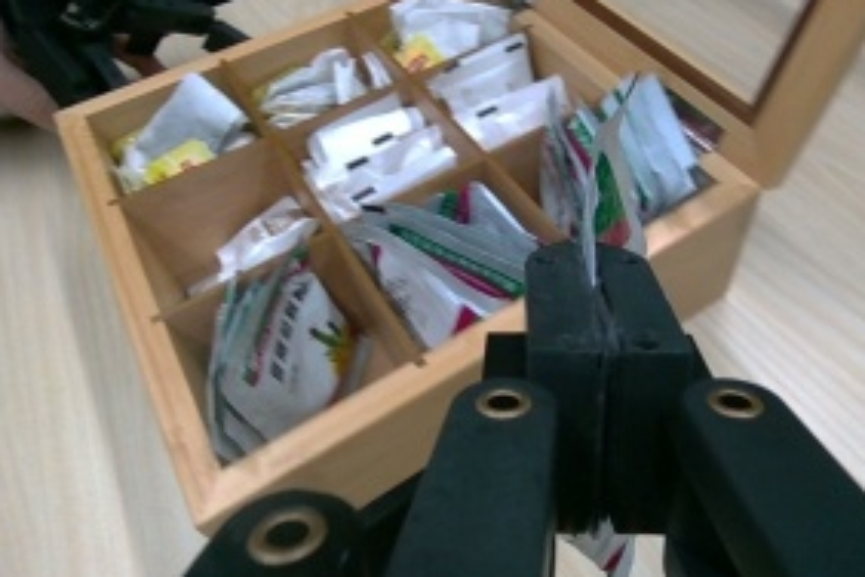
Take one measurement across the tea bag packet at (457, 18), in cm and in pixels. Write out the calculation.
Real size ≈ 5.4 cm
Opposite edges: (396, 39), (492, 7)
Size in pixels = √((492 - 396)² + (39 - 7)²) = 101 px
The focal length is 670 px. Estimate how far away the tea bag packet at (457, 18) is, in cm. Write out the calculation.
Distance from the camera = focal length · real size / size in pixels = 670 · 5.4 / 101 = 35.8 cm
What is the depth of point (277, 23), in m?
0.492
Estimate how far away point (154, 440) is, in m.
0.288
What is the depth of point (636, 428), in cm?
7.9
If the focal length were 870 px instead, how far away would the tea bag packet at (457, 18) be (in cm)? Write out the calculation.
Distance from the camera = focal length · real size / size in pixels = 870 · 5.4 / 101 = 46.5 cm
